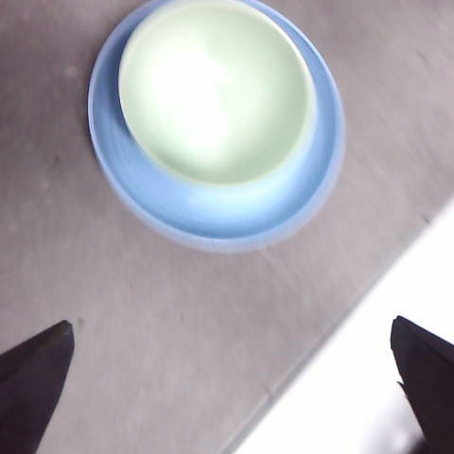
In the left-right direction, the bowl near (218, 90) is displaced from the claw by 0.5 in left.
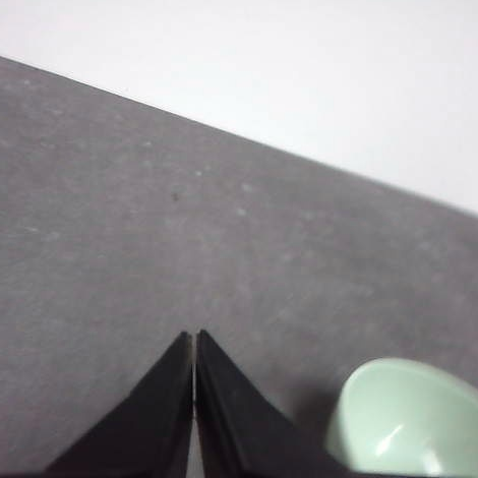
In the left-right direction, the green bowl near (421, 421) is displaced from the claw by 5.5 in right.
